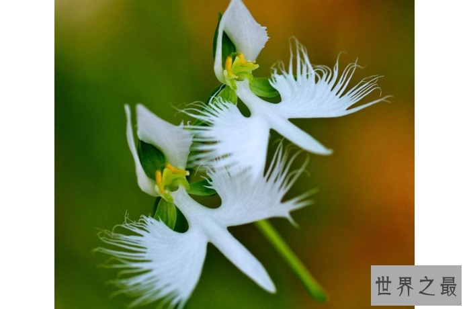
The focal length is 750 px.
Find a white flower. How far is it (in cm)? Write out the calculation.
Position in the image: (188, 250)
Opposite edges: (115, 283), (297, 154)
Span in pixels = √((297 - 115)² + (283 - 154)²) = 223 px
Actual span ≈ 3.0 cm
Depth = focal length · actual span / span in pixels = 750 · 3.0 / 223 = 10.1 cm
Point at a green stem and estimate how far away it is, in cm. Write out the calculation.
Position in the image: (292, 260)
Opposite edges: (260, 221), (324, 301)
Span in pixels = √((324 - 260)² + (301 - 221)²) = 102 px
Actual span ≈ 1.4 cm
Depth = focal length · actual span / span in pixels = 750 · 1.4 / 102 = 10.3 cm
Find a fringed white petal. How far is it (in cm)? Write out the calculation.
Position in the image: (318, 88)
Opposite edges: (270, 81), (387, 97)
Span in pixels = √((387 - 270)² + (97 - 81)²) = 118 px
Actual span ≈ 1.8 cm
Depth = focal length · actual span / span in pixels = 750 · 1.8 / 118 = 11.4 cm
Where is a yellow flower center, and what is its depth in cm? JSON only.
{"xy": [238, 69], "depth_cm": 10.7}
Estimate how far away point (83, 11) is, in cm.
13.1
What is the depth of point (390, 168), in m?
0.134
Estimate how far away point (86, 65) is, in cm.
14.0
